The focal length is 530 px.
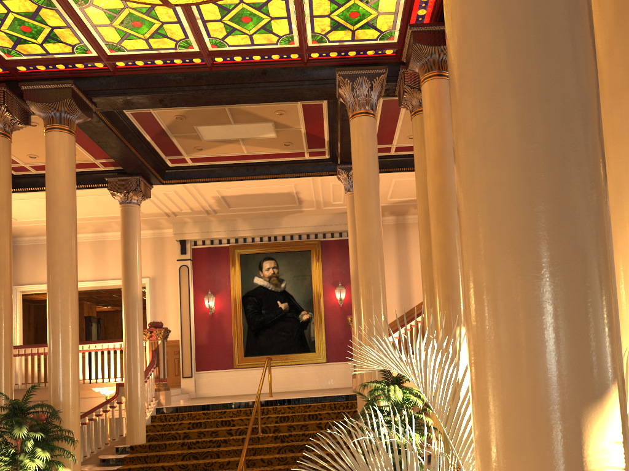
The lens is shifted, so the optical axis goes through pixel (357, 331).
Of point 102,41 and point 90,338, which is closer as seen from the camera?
point 102,41

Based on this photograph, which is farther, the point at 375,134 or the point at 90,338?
the point at 90,338

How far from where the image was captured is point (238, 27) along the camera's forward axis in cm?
633

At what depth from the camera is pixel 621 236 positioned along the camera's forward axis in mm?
2125

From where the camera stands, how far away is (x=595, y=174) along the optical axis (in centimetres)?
118

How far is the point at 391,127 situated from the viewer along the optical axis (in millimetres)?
9325

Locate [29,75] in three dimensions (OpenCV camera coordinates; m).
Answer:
(-4.31, -3.33, 6.96)

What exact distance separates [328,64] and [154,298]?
32.3 feet

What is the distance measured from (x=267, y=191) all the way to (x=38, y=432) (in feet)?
26.8

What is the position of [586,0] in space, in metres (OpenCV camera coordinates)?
(0.52, -0.76, 1.22)

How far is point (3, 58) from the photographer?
6.60 meters

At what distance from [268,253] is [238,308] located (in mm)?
1754

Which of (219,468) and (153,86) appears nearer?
(153,86)

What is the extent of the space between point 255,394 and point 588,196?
1326 centimetres

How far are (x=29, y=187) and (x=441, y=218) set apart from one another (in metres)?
8.63

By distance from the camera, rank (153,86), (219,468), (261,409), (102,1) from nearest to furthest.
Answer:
(102,1)
(153,86)
(219,468)
(261,409)

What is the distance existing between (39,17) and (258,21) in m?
2.39

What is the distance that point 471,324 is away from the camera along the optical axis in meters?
1.27

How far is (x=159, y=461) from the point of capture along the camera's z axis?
30.6ft

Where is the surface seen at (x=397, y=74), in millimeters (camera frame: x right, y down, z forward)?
(509, -3472, 7233)

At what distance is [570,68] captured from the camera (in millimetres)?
1168

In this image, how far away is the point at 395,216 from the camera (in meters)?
15.3

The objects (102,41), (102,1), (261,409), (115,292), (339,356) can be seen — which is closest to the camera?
(102,1)
